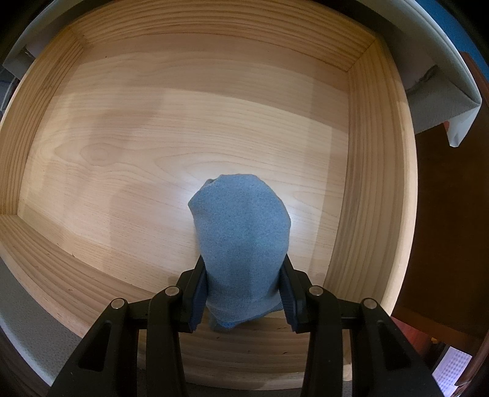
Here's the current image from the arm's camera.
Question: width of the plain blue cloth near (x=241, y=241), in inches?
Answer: 1.8 inches

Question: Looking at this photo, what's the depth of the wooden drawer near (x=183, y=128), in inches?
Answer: 6.1 inches

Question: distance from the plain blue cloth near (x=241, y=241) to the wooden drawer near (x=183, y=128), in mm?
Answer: 122 millimetres

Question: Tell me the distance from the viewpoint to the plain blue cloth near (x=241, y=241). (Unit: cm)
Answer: 8.8 centimetres

